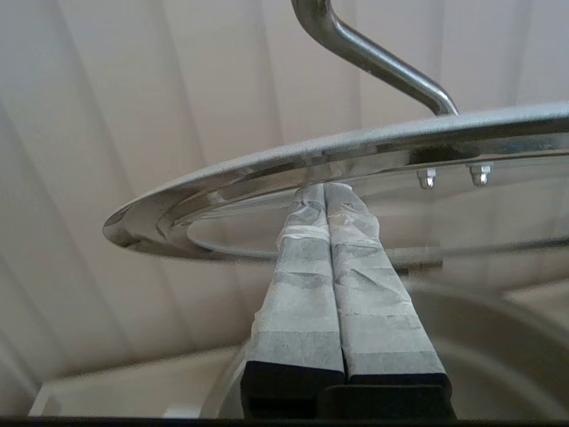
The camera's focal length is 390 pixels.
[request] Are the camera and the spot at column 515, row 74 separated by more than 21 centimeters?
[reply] yes
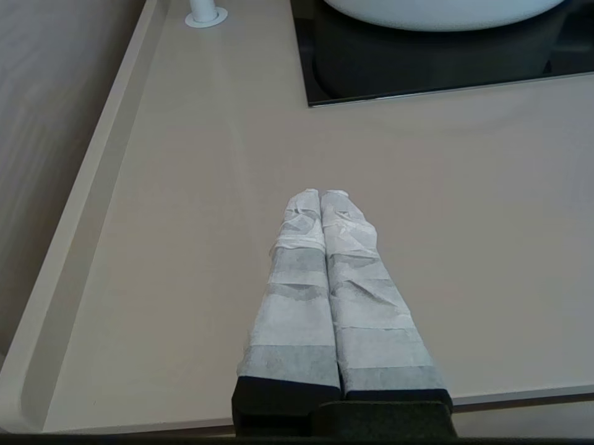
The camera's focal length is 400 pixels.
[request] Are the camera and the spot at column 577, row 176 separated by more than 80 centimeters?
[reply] no
